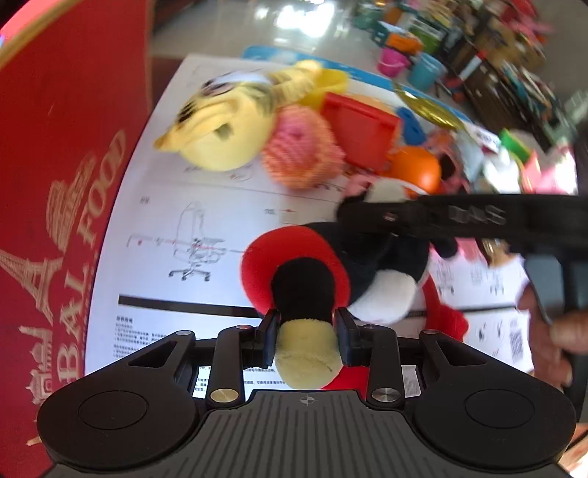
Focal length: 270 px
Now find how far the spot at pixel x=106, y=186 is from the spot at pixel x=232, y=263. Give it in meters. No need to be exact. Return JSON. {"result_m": 0.15}
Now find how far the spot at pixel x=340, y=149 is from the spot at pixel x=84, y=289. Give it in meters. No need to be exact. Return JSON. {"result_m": 0.30}
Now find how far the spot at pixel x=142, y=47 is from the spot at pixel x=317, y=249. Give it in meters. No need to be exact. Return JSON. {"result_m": 0.26}
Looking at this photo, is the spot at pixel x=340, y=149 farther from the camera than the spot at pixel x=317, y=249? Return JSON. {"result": true}
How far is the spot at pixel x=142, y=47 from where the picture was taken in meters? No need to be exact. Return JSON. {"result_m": 0.18}
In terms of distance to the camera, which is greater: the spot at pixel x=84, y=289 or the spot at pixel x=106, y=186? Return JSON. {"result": "spot at pixel x=106, y=186"}
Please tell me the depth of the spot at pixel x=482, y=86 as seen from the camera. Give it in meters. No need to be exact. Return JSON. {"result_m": 1.51}
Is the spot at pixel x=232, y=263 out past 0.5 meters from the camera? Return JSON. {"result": false}
